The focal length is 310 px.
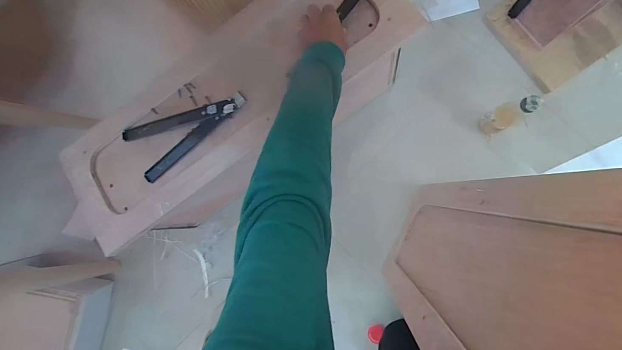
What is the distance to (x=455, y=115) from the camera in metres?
0.798

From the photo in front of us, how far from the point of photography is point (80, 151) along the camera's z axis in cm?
61.2

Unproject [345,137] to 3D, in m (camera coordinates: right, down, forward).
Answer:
(0.095, -0.104, 0.847)

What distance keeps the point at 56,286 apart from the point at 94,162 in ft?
1.145

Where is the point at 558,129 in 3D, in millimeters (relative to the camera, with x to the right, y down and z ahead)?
(590, -108, 729)

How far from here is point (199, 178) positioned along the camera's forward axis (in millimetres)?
566

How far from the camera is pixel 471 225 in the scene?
438 mm

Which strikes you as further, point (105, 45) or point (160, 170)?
point (105, 45)

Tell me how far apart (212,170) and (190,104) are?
0.140m

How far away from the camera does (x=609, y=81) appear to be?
2.313ft

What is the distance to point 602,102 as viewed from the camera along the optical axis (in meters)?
0.714

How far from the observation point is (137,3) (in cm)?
129.0

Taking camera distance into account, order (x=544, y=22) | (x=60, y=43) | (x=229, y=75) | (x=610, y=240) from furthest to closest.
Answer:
1. (x=60, y=43)
2. (x=544, y=22)
3. (x=229, y=75)
4. (x=610, y=240)

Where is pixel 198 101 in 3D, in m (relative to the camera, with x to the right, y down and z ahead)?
(-0.218, -0.143, 0.593)

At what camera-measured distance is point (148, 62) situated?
141.5cm

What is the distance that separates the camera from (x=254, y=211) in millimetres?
289

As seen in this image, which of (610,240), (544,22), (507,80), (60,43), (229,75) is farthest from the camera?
(60,43)

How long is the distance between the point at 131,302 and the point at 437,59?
1064mm

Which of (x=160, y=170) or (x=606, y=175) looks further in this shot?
(x=160, y=170)

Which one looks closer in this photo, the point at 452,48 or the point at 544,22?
the point at 544,22

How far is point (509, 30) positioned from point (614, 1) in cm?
22.0

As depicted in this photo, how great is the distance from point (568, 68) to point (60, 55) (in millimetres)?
1533

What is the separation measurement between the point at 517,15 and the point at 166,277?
113.3cm
